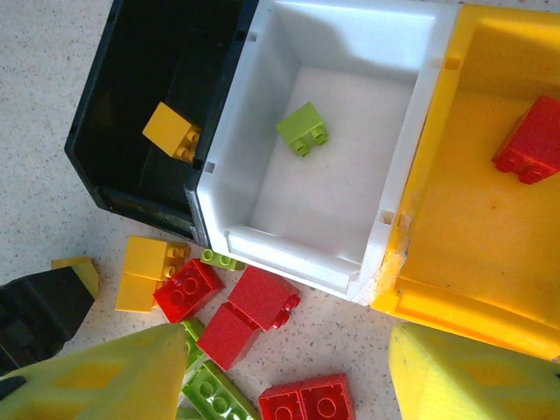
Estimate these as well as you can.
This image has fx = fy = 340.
hand lateral shift for the yellow bin near x=471, y=270 - right 0.13 m
hand lateral shift for the red cube near x=195, y=284 - left 0.07 m
the green brick near x=302, y=130 offset from fingertips - right 0.01 m, then up 0.02 m, then forward 0.18 m
distance from fingertips to the white bin near x=310, y=219 - 0.18 m
the red cube near x=195, y=284 approach depth from fingertips - 0.15 m
